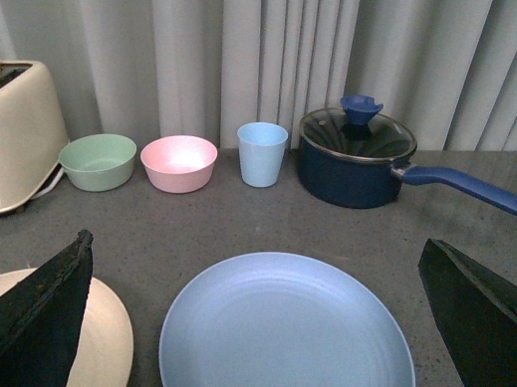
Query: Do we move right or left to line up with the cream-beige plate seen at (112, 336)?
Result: left
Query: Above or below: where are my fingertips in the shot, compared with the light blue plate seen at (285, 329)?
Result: above
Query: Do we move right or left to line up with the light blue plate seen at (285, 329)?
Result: right
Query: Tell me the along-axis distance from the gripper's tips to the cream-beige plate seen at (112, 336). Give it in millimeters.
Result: about 159 millimeters
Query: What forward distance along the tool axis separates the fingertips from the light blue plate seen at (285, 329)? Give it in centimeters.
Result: about 18.1 centimeters
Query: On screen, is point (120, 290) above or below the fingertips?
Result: below
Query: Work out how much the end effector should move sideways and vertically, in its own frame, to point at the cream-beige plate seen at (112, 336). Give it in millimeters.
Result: 109 millimeters left; 255 millimeters down
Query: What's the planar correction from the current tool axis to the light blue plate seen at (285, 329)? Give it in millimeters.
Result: 56 millimeters right; 273 millimeters down
